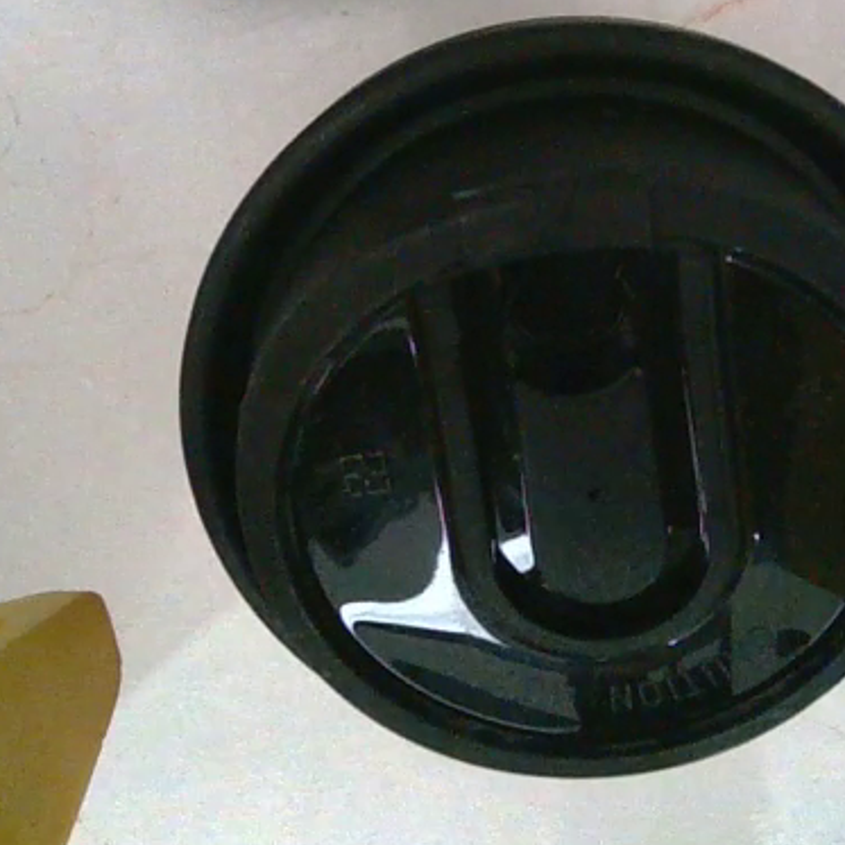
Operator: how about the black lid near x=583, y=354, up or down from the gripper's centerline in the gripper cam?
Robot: Up.
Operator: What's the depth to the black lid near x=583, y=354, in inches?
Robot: Approximately 3.3 inches.
